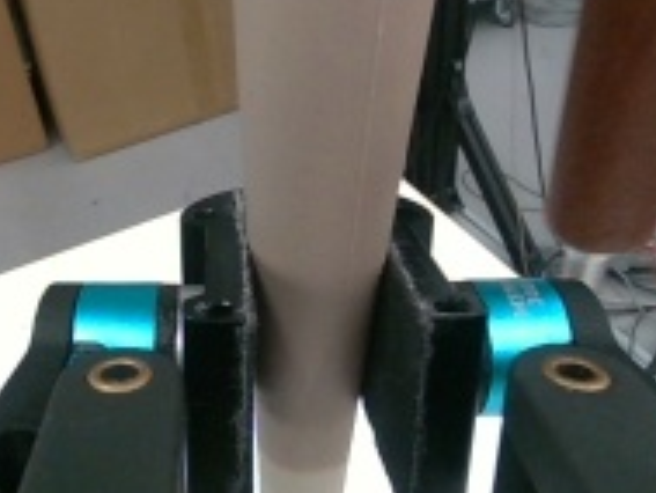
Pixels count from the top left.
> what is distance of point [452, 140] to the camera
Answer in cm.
151.7 centimeters
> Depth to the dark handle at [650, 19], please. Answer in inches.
4.2 inches
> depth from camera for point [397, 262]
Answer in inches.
3.6 inches
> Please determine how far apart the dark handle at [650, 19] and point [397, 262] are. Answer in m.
0.049 meters
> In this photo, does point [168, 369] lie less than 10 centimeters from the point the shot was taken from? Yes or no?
yes
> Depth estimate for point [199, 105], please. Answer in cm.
200.7 centimeters
